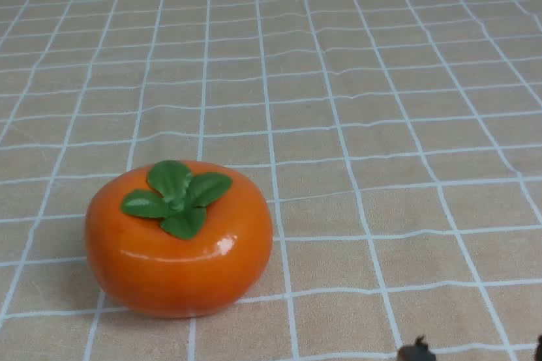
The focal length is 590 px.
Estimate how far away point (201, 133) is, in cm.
42.0
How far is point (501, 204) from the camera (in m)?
0.343
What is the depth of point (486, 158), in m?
0.378
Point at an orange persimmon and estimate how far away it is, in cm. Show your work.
Location: (178, 255)
Opposite edges: (85, 238), (272, 238)
Size in the image = 272 - 85 = 187 px
Actual size: about 8.6 cm
Depth = focal length * actual size / size in the image = 590 * 8.6 / 187 = 27.1 cm
